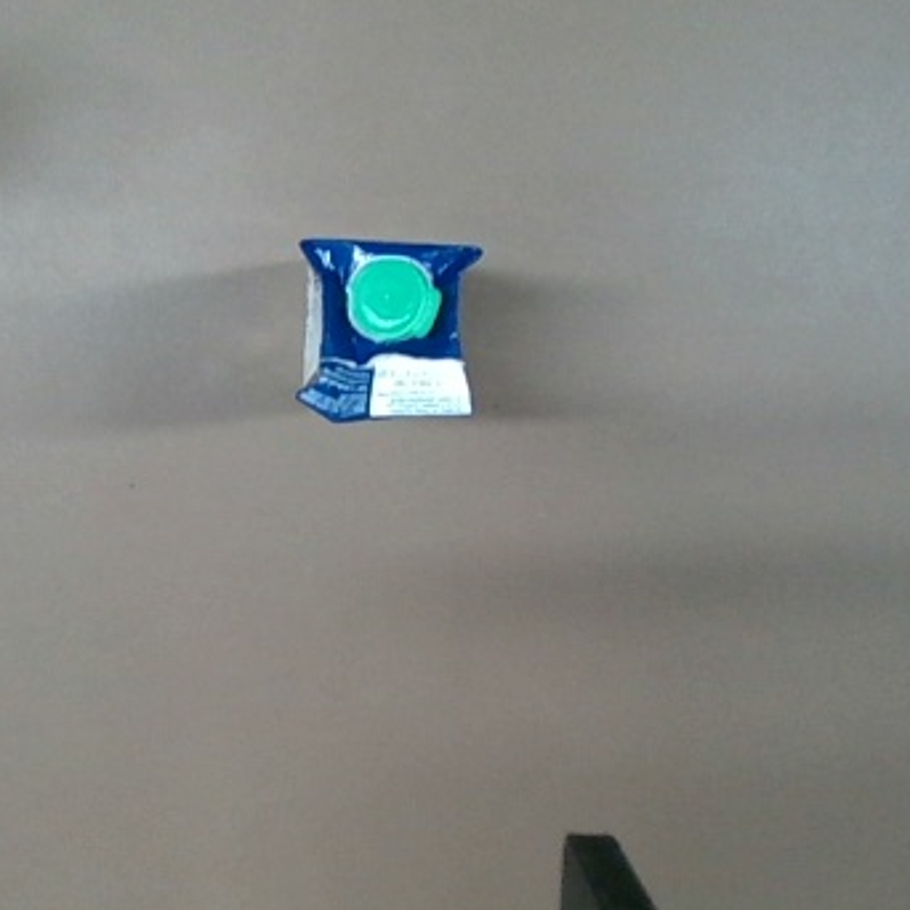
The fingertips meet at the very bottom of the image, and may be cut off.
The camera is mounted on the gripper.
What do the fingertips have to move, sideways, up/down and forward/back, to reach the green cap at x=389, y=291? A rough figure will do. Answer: 3 cm to the right, 12 cm up, 24 cm forward
